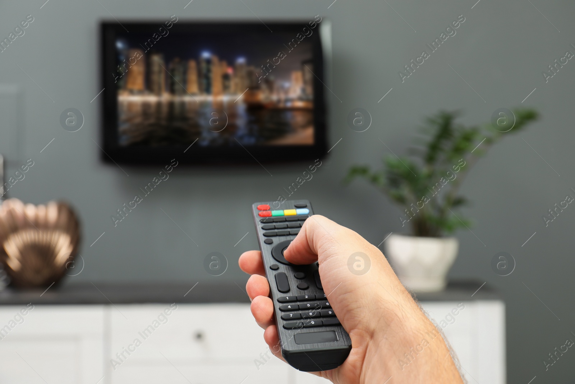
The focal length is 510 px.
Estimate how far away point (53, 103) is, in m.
1.77
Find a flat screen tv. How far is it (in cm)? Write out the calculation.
Pixel: (213, 92)
Edges: (103, 92), (323, 90)
Size in the image = sqrt((323 - 103)**2 + (92 - 90)**2) = 220 px
Real size ~ 73.6 cm
Depth = focal length * real size / size in the image = 510 * 73.6 / 220 = 170.6 cm
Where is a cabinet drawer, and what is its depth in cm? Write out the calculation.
Pixel: (184, 334)
Edges: (111, 331), (261, 335)
Size in the image = sqrt((261 - 111)**2 + (335 - 331)**2) = 150 px
Real size ~ 42.6 cm
Depth = focal length * real size / size in the image = 510 * 42.6 / 150 = 144.8 cm
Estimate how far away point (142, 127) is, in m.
1.71
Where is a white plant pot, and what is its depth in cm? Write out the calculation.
Pixel: (422, 260)
Edges: (385, 254), (452, 265)
Size in the image = sqrt((452 - 385)**2 + (265 - 254)**2) = 68 px
Real size ~ 20.2 cm
Depth = focal length * real size / size in the image = 510 * 20.2 / 68 = 151.5 cm
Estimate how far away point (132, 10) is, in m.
1.77
